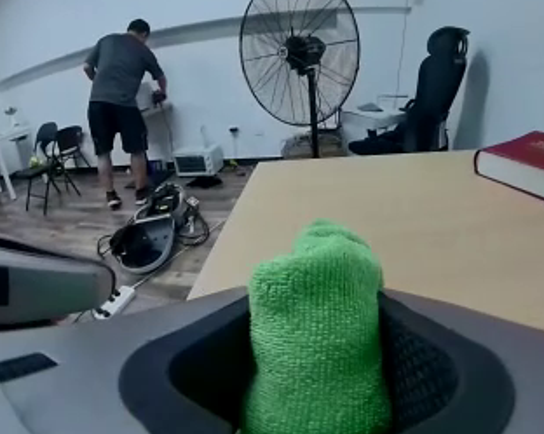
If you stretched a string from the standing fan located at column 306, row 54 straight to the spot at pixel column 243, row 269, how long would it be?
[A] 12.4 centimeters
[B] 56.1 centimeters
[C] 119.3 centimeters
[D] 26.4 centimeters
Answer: C
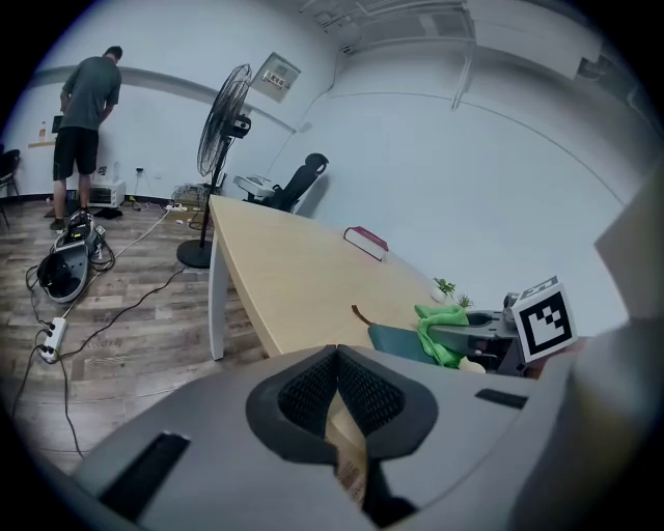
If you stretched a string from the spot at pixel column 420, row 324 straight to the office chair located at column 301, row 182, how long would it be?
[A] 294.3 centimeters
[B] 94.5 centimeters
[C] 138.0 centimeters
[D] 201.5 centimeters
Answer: C
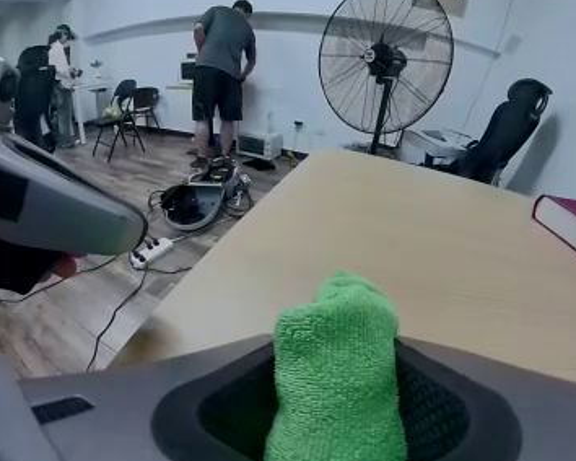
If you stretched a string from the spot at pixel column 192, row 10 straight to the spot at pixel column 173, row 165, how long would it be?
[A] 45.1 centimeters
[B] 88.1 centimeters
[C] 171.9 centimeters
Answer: C
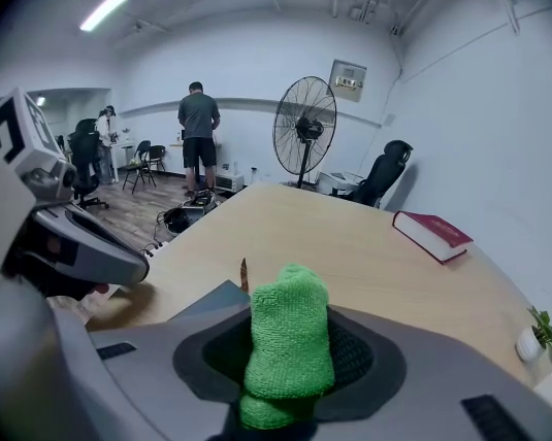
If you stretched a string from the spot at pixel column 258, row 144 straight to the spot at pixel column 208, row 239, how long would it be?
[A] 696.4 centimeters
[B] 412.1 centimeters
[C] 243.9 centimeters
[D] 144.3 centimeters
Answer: C
